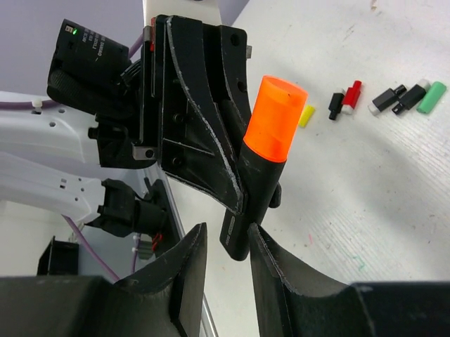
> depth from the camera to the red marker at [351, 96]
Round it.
13 inches
